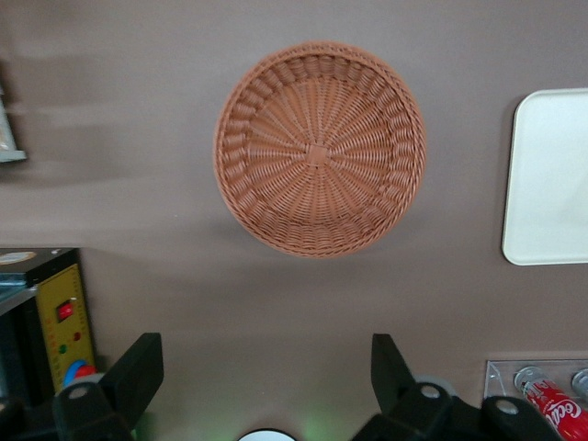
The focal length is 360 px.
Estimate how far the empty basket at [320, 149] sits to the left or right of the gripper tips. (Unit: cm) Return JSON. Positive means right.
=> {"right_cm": 5.0}
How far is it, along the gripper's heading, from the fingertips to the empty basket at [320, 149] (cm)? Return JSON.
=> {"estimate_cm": 39.0}
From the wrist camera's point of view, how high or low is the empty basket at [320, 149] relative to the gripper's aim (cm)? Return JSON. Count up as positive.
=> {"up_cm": 10.2}
